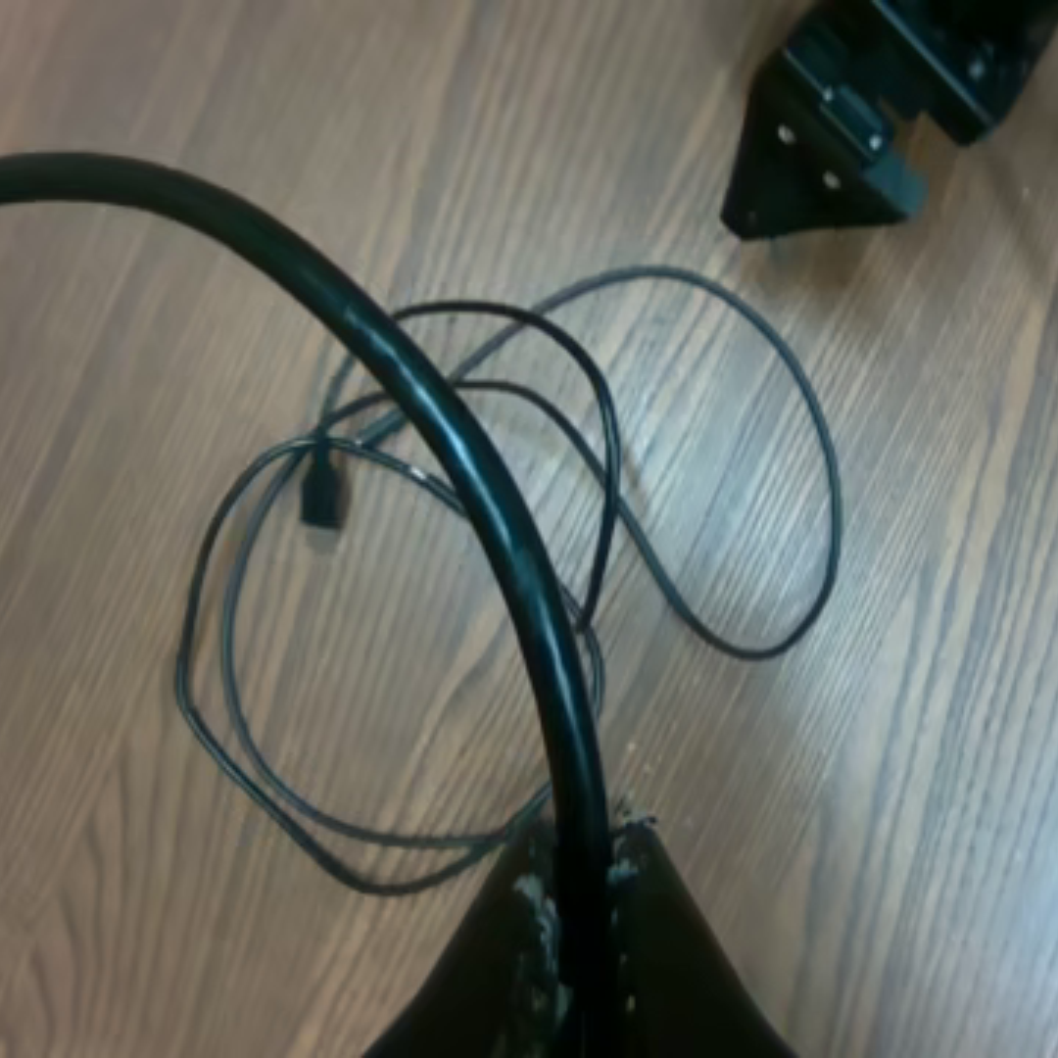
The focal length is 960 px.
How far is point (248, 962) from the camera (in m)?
0.410
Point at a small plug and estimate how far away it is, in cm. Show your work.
Pixel: (321, 486)
Endpoints: (323, 445), (323, 527)
Size in the image = 527 - 445 = 82 px
Real size ≈ 3.6 cm
Distance from the camera = focal length * real size / size in the image = 960 * 3.6 / 82 = 42.1 cm
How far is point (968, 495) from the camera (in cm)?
39.7
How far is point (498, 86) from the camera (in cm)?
42.5
